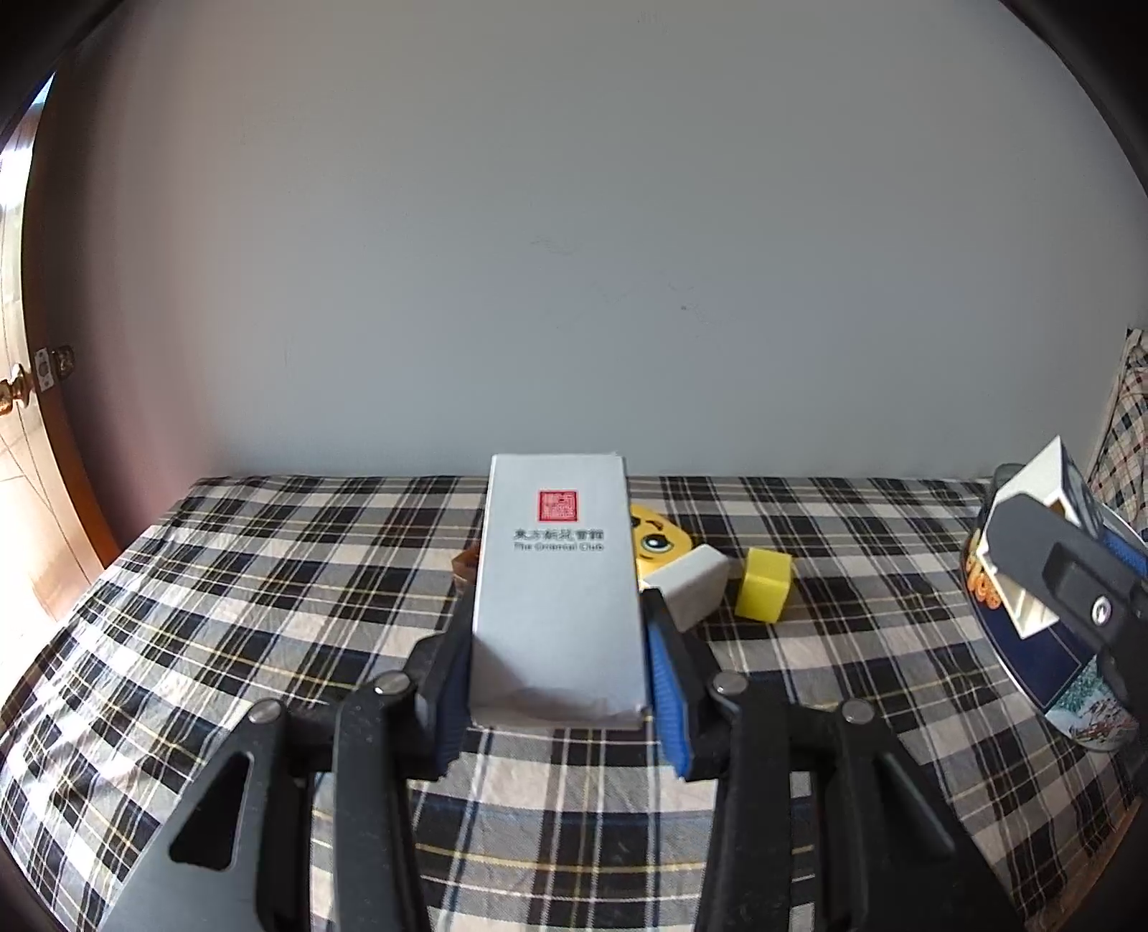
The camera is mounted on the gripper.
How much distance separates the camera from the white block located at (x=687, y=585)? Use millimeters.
I'd say 192 millimeters.
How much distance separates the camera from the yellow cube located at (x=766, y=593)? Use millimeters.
I'd say 202 millimeters.
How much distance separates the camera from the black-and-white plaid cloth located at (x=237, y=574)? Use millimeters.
I'd say 247 millimeters.
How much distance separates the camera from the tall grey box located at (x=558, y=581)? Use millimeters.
I'd say 104 millimeters.
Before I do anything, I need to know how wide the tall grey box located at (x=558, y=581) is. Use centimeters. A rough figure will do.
Around 4 centimeters, I'd say.
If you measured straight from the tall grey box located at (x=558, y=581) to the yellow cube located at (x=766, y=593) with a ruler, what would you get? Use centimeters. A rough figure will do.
I get 15 centimeters.
